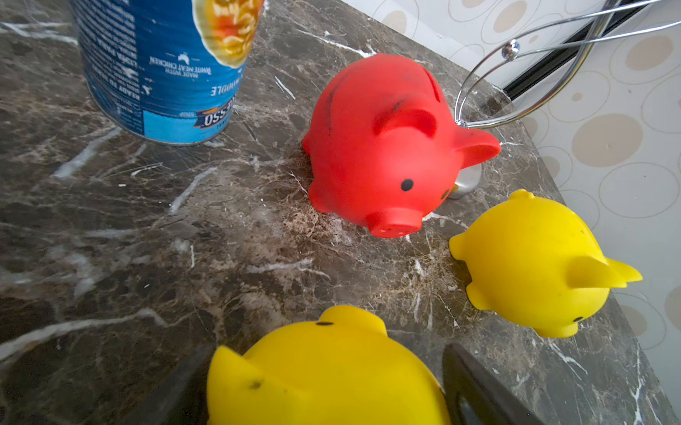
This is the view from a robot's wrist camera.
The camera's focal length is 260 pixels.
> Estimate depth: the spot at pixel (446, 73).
48.9 cm
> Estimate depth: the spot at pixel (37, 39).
14.3 cm
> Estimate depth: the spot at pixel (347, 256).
20.9 cm
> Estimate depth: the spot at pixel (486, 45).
57.4 cm
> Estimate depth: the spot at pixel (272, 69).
24.2 cm
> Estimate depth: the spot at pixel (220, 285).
15.0 cm
